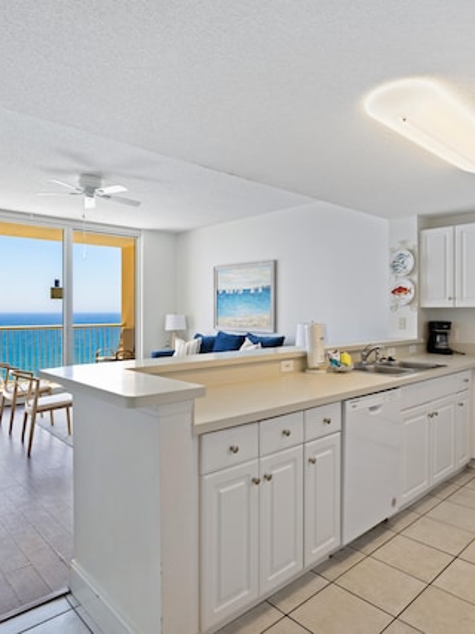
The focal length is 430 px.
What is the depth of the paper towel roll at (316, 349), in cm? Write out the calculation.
Edges: (315, 322), (316, 370)
Actual span ≈ 32.2 cm
Apparent span = sqrt((316 - 315)^2 + (370 - 322)^2) = 48 px
Distance from the camera = focal length * actual span / apparent span = 430 * 32.2 / 48 = 288.5 cm
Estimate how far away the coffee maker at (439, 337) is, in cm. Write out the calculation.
Edges: (440, 320), (440, 354)
Actual span ≈ 31.4 cm
Apparent span = 354 - 320 = 34 px
Distance from the camera = focal length * actual span / apparent span = 430 * 31.4 / 34 = 397.1 cm
